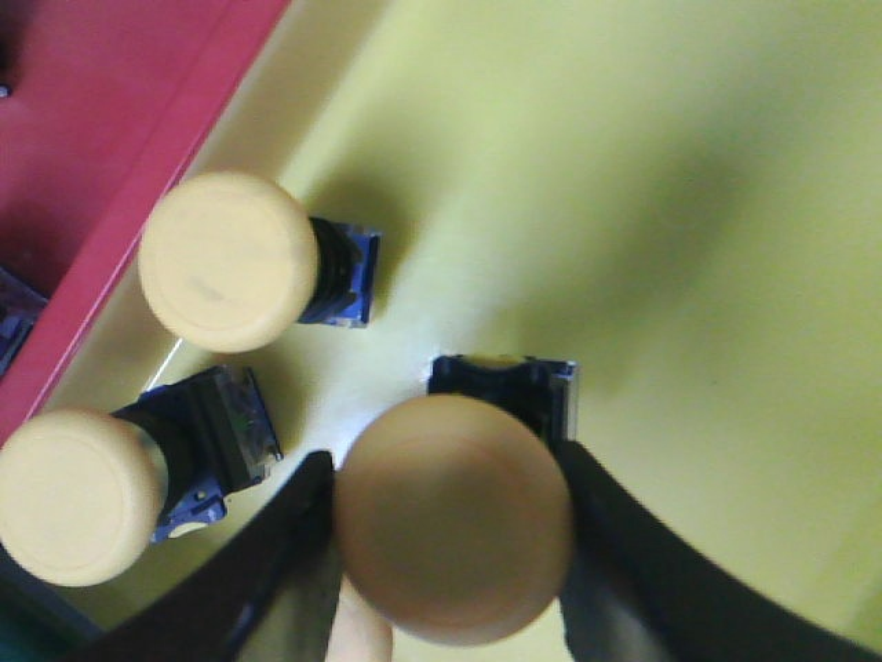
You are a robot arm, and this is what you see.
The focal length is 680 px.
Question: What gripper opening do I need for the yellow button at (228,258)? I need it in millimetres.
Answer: Probably around 38 mm.

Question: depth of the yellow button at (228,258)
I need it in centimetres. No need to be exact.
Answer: It's 15 cm away.

